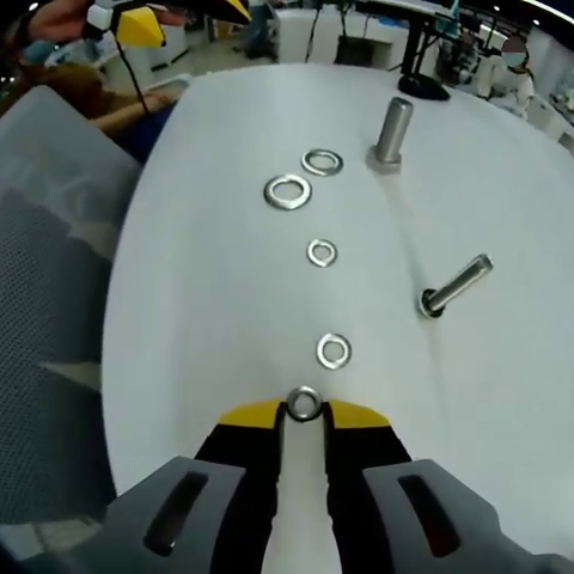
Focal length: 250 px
Prompt: Do you know how wide the small washer at column 269, row 191 is? (in mm)
Response: 35 millimeters

Prompt: Which one is closer to the lens, the small washer at column 269, row 191 or the slim silver bolt at column 434, row 299, in this image?
Response: the slim silver bolt

